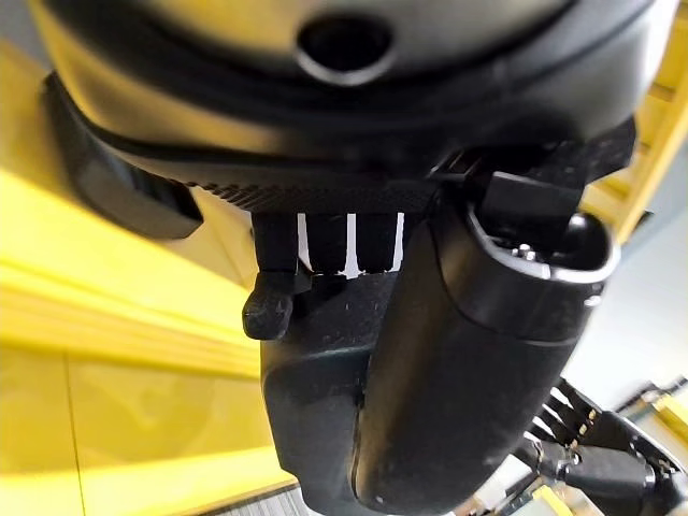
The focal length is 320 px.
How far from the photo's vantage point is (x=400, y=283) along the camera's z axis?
75 millimetres

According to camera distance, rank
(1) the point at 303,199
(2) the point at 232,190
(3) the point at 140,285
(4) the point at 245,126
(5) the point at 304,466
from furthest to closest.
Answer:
(3) the point at 140,285
(5) the point at 304,466
(1) the point at 303,199
(2) the point at 232,190
(4) the point at 245,126

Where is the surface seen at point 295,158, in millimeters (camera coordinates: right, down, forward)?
(-11, -19, 54)

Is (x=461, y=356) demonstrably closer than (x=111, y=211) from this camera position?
Yes

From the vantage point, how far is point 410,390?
7.6 cm

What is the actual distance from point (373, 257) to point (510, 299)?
95 mm

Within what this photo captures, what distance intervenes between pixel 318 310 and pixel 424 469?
68mm

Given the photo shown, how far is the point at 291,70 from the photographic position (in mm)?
43

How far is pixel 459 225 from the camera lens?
0.057 meters

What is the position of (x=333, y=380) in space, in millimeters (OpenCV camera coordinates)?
(-9, 37, 113)

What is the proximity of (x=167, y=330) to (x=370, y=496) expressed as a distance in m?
0.260

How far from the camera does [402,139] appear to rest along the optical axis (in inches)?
1.96

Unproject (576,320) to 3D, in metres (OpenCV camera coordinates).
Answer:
(0.039, 0.009, 0.059)

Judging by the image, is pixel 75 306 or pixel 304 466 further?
pixel 75 306

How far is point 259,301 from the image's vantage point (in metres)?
0.120

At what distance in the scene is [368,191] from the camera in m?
0.104

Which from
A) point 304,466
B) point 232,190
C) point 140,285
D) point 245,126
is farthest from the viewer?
point 140,285

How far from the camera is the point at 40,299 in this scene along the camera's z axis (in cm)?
21.3

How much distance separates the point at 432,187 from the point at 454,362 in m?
0.059

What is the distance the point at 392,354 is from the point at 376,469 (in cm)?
4.3

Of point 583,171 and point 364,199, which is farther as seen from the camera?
point 364,199

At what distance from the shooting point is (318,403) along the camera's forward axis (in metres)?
0.120
